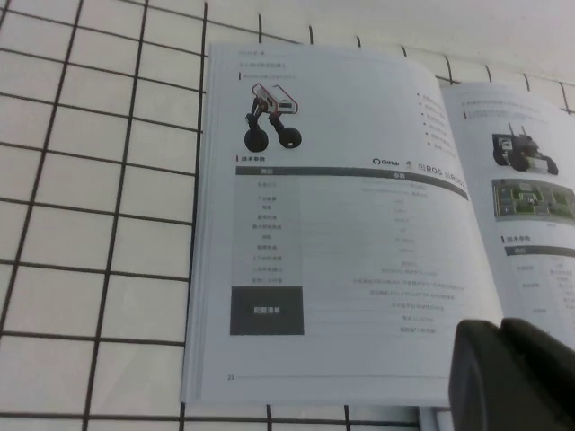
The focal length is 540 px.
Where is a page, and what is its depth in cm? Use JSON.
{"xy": [340, 262], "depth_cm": 35.9}
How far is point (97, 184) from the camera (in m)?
0.362
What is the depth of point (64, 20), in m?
0.434
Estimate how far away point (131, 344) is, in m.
0.312
